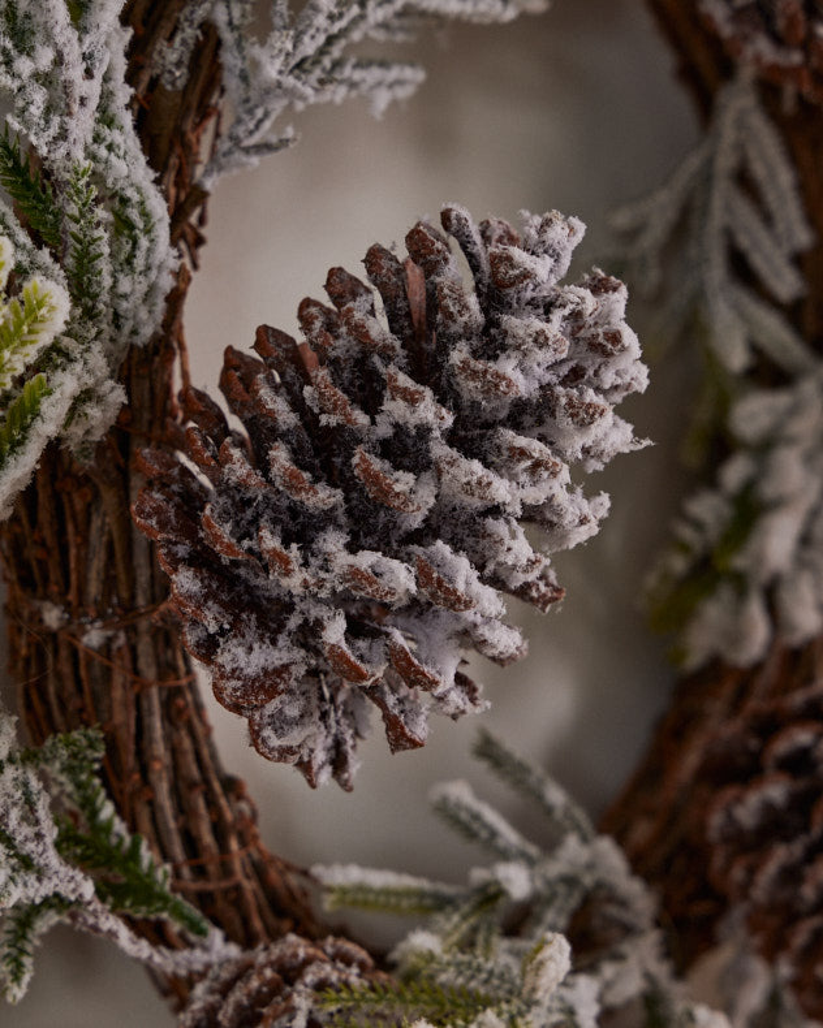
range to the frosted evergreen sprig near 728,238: 242mm
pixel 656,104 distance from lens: 241mm
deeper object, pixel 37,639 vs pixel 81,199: pixel 37,639
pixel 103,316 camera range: 154mm
